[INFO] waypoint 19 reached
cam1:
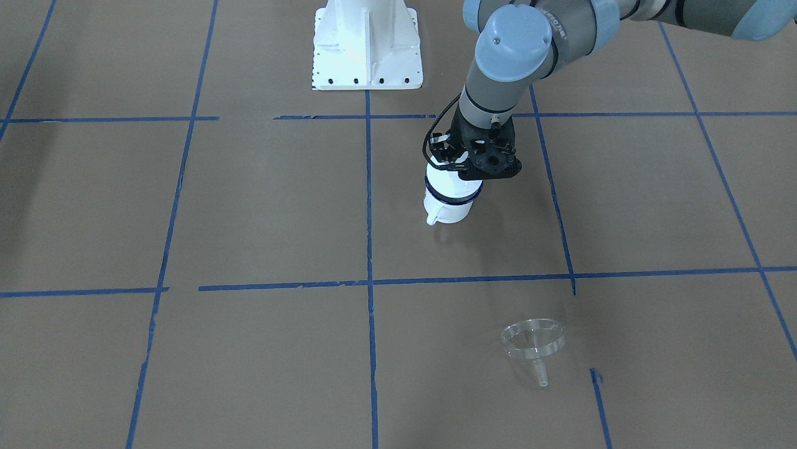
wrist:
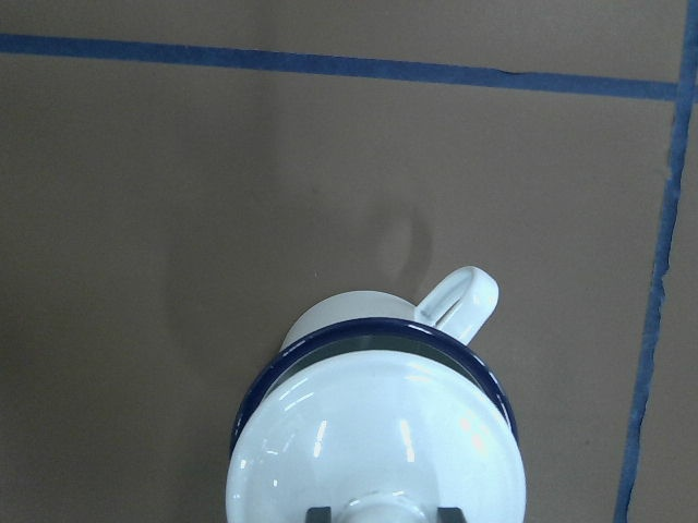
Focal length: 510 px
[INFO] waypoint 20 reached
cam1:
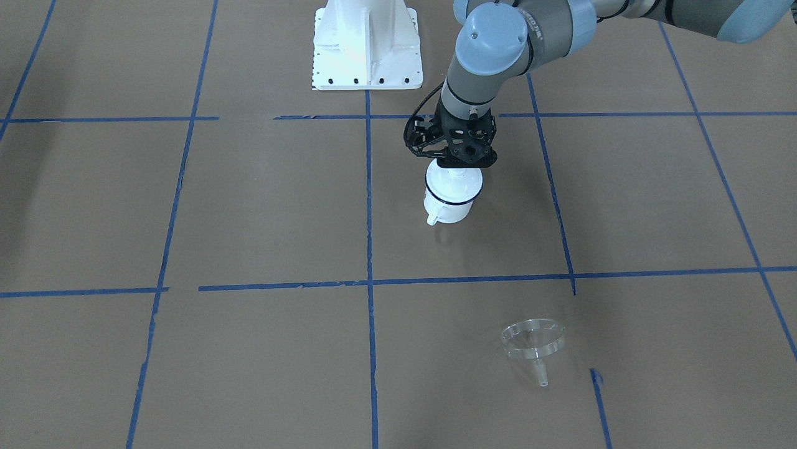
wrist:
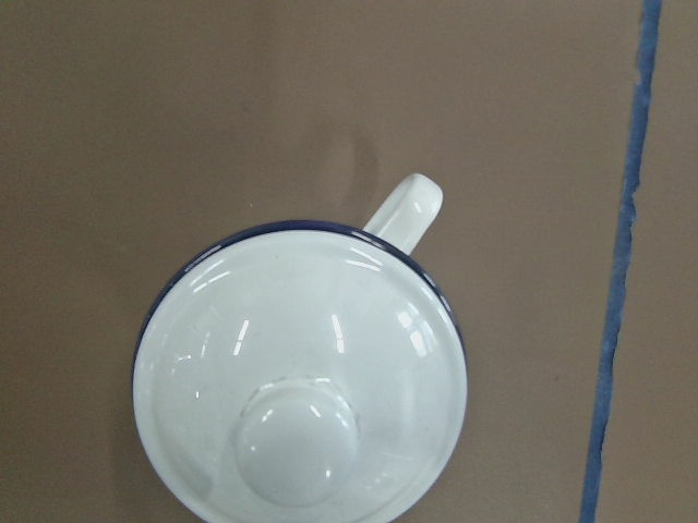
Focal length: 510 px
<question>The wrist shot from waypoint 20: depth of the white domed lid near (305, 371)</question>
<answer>15.2 cm.</answer>
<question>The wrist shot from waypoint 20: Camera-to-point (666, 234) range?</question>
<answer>26.5 cm.</answer>
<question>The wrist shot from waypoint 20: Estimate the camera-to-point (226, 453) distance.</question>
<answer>15.4 cm.</answer>
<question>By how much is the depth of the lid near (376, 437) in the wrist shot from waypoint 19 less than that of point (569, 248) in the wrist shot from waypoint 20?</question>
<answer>10.9 cm.</answer>
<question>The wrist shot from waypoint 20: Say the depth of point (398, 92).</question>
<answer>24.7 cm.</answer>
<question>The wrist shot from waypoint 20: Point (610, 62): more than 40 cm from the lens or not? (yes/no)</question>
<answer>No.</answer>
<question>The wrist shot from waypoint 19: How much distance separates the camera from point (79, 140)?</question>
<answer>26.9 cm.</answer>
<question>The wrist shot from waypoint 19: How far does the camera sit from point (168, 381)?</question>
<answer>28.6 cm.</answer>
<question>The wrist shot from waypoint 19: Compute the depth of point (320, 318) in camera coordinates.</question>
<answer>25.9 cm.</answer>
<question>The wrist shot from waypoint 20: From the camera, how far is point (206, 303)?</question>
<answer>15.1 cm.</answer>
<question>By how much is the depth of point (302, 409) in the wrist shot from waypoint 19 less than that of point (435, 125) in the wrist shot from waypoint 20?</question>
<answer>9.1 cm.</answer>
